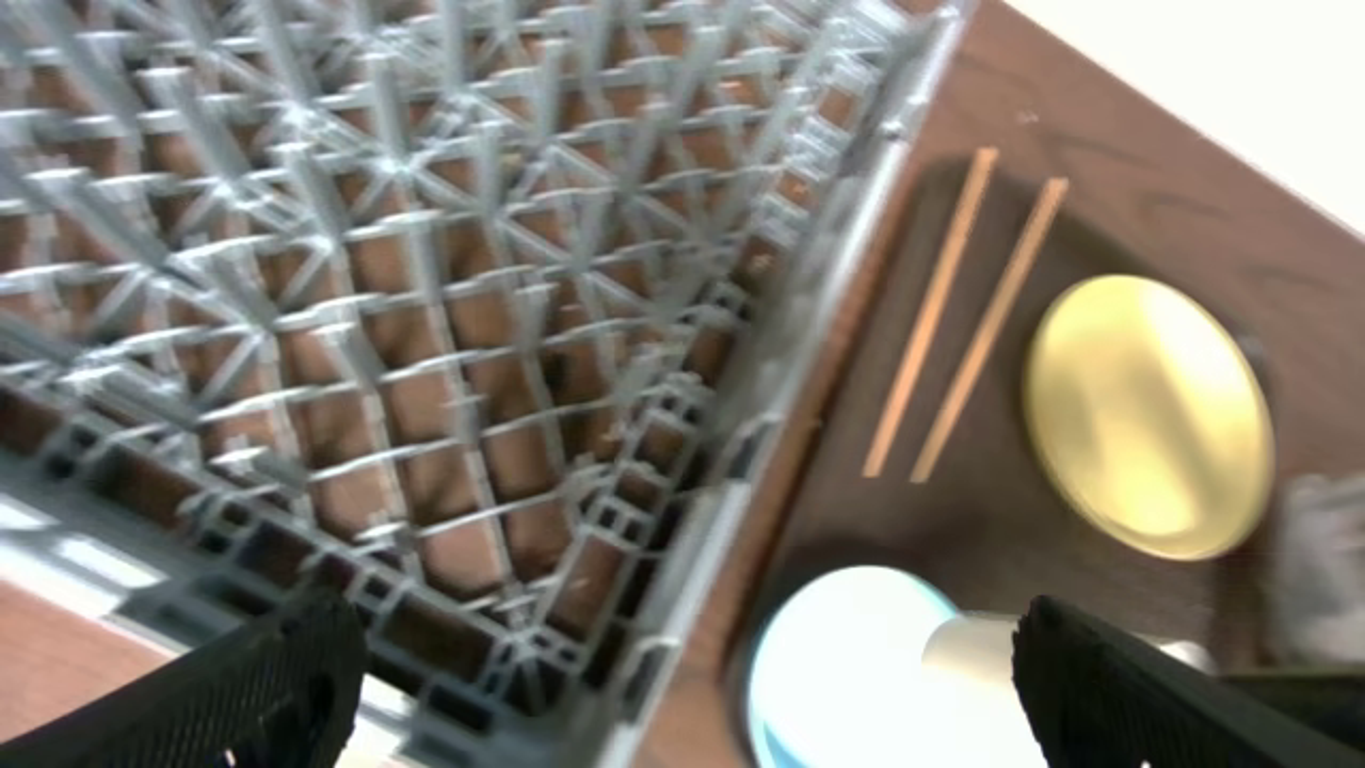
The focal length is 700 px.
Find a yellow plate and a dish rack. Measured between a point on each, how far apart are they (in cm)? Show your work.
Yellow plate: pixel (1144, 402), depth: about 45.9 cm
Dish rack: pixel (434, 246), depth: about 34.9 cm
Difference across the image: about 44.1 cm
Depth difference = 45.9 - 34.9 = 11.0 cm
Total distance = sqrt(difference across the image^2 + depth difference^2) = sqrt(44.1^2 + 11.0^2) = 45.5 cm
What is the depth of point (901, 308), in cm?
42.7
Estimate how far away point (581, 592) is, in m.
0.33
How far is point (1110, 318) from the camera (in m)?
0.47
